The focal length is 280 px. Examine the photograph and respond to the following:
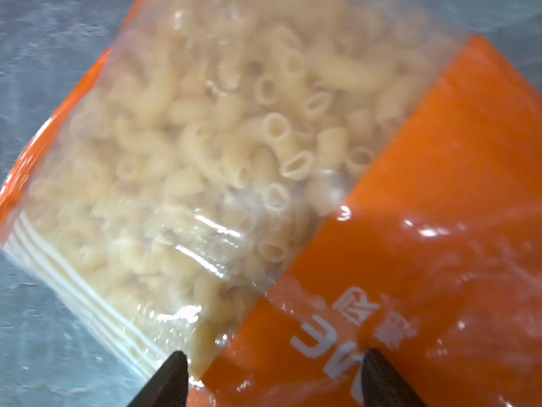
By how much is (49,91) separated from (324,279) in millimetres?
179

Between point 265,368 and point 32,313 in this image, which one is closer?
point 265,368

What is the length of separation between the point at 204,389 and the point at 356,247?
6.5 centimetres

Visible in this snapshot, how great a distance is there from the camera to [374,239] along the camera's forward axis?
0.084 metres

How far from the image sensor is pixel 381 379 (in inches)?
3.12

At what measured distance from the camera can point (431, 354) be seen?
0.262ft

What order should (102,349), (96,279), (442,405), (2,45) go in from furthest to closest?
(2,45) → (102,349) → (96,279) → (442,405)

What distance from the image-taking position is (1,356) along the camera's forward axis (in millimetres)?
156

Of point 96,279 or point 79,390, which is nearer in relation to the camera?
point 96,279

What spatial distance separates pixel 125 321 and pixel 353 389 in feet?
0.259

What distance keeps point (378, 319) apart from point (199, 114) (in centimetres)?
8.1

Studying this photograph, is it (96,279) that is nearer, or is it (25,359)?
(96,279)

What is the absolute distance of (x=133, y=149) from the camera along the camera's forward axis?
0.318 feet

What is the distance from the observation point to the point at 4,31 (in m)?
0.167

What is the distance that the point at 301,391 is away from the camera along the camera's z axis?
8.5 cm

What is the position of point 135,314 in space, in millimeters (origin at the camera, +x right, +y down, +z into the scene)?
(-48, 36, 98)

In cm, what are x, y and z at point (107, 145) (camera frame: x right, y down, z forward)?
(-5.8, -1.9, 10.0)

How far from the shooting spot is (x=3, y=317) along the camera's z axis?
0.157 m

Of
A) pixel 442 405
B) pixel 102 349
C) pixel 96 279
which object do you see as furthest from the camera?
pixel 102 349

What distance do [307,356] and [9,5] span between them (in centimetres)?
24.1

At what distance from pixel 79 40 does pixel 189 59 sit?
111 millimetres

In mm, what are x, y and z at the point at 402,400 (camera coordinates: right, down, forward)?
(34, 47, 71)

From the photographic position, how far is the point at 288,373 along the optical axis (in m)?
0.086
